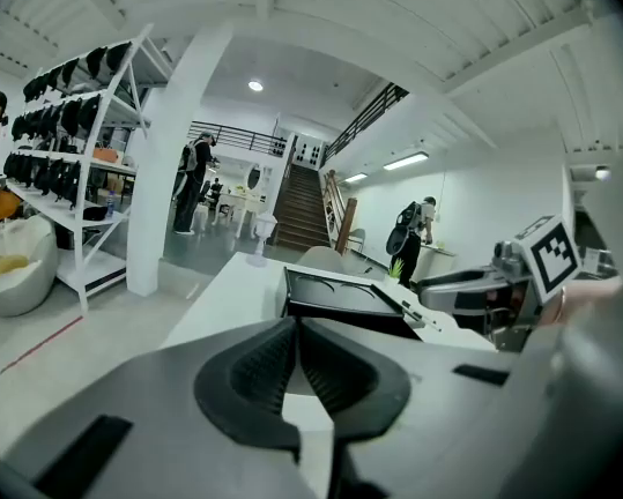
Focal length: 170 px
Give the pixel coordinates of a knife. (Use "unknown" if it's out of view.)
unknown
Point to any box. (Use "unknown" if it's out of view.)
(338,291)
